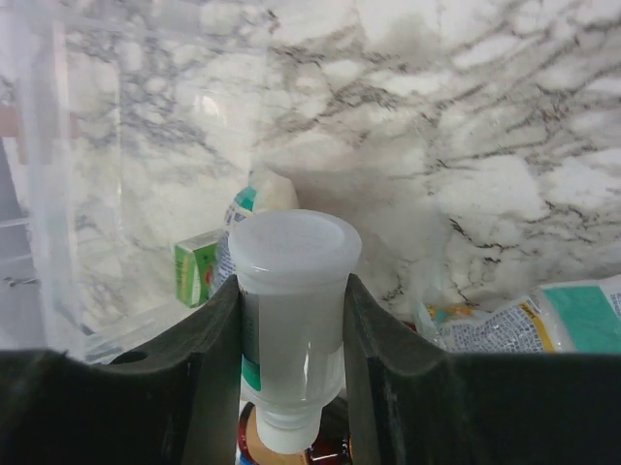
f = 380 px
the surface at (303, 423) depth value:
15.1 cm
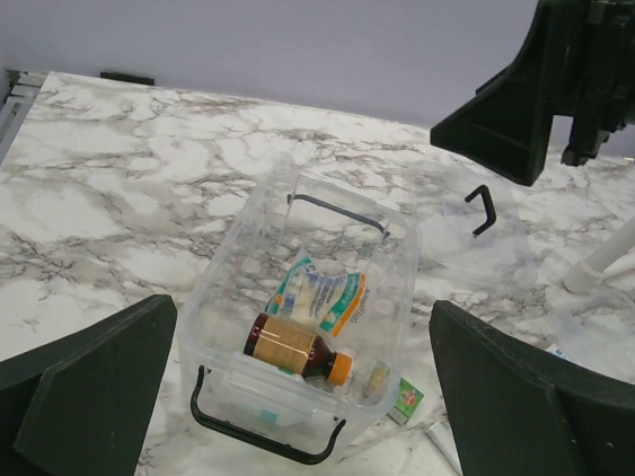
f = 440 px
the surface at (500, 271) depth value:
60.2 cm
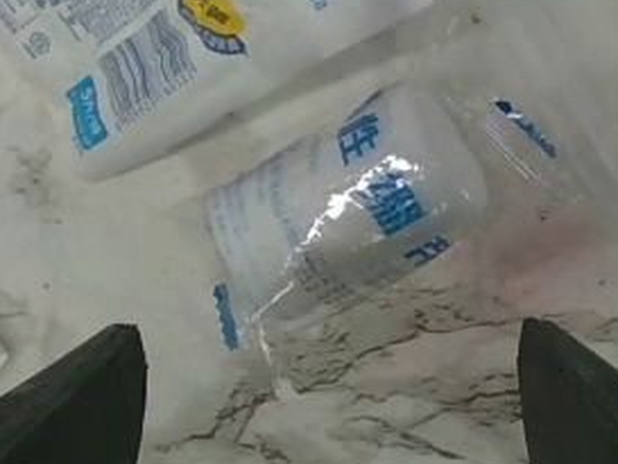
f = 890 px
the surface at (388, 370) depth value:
22.0 cm
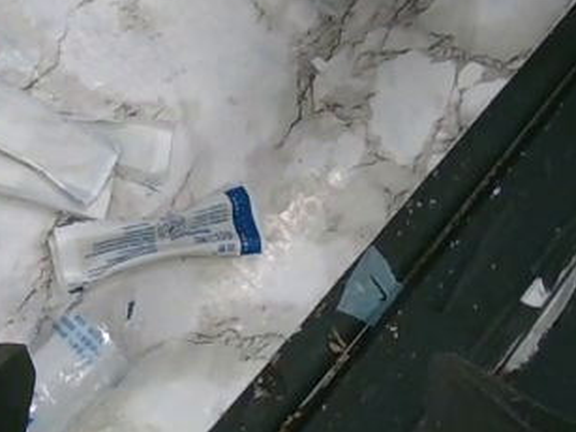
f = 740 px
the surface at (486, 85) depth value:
37.2 cm
